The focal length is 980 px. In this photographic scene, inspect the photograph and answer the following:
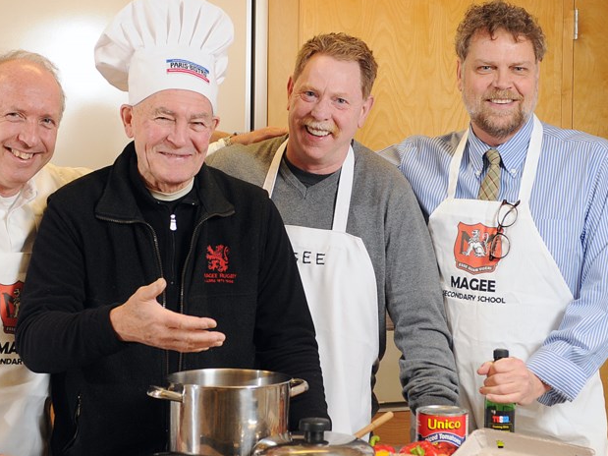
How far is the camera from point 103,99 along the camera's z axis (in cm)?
291

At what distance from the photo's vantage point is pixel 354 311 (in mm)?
2008

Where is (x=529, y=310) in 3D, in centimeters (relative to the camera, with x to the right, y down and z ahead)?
(48, 17, 209)

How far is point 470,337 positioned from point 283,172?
53cm

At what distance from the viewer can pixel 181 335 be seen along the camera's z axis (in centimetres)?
136

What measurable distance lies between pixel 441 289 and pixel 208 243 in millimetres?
615

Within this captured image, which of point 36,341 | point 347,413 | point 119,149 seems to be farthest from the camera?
point 119,149

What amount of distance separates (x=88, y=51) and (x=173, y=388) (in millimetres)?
1719

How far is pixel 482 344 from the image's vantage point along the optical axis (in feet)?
6.82

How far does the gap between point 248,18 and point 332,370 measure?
4.43 feet

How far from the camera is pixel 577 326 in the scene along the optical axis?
201cm

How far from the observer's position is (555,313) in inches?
82.5

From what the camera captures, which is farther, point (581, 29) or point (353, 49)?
point (581, 29)

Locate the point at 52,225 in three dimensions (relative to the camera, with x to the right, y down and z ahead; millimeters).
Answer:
(-438, -5, 1684)

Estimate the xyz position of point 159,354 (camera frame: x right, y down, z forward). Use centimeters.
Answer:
(-25, 22, 165)

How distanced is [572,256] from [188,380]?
3.26ft

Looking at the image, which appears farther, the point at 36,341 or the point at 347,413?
the point at 347,413

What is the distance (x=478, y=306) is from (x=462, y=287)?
0.05m

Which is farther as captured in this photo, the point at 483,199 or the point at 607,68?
the point at 607,68

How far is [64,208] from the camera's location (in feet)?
5.58

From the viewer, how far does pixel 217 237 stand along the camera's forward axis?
1739 millimetres

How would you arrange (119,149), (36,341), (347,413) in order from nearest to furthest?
(36,341), (347,413), (119,149)

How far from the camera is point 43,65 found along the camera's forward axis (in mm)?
1806
